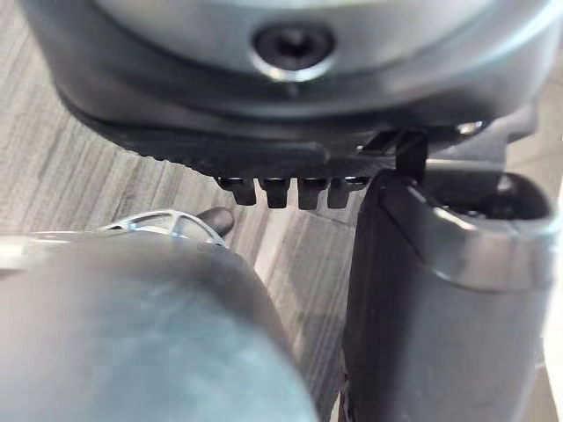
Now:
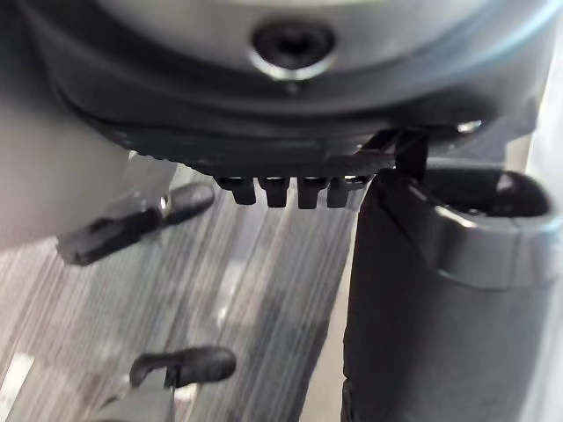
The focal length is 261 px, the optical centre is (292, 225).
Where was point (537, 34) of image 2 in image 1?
on the gripper
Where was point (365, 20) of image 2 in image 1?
on the gripper
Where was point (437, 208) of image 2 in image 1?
on the gripper
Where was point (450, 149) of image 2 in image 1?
moved
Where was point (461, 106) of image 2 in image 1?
on the gripper
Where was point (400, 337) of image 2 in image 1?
on the gripper
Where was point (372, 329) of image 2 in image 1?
on the gripper
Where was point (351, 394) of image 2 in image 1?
on the gripper
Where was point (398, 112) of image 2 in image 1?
on the gripper
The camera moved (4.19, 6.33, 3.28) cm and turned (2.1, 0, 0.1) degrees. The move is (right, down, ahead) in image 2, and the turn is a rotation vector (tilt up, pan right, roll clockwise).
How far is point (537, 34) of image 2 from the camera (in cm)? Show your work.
In image 1: it moves with the camera, so can't triangulate
Estimated depth ~ 3.7 cm
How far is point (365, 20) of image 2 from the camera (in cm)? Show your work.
In image 1: it moves with the camera, so can't triangulate
Estimated depth ~ 3.8 cm
